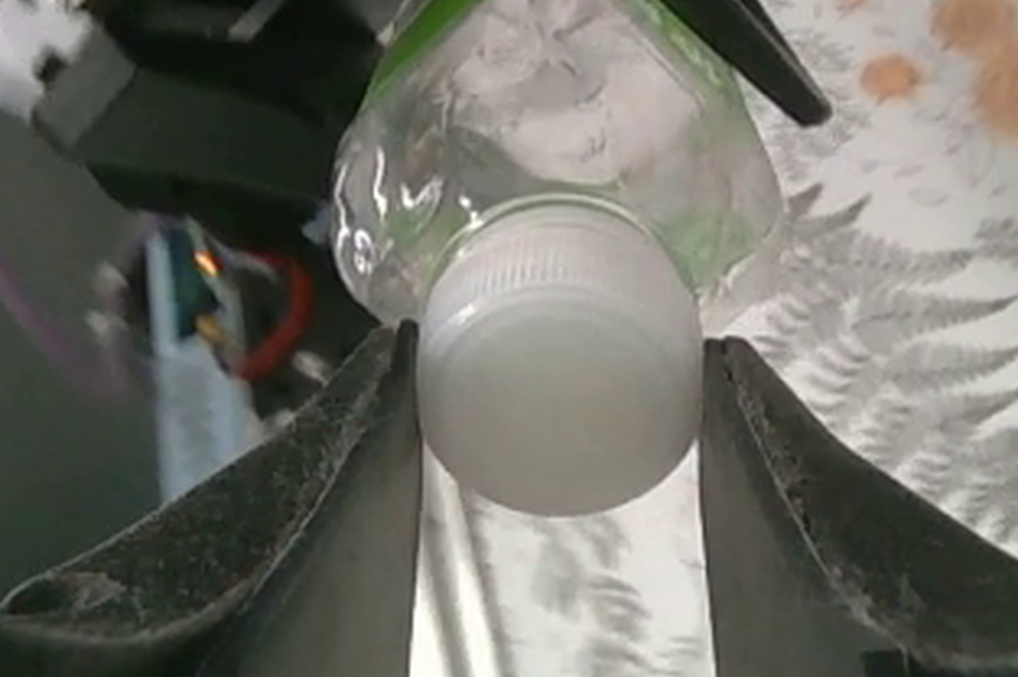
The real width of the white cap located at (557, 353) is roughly 1.2 in.
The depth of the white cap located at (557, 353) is 5.4 in.
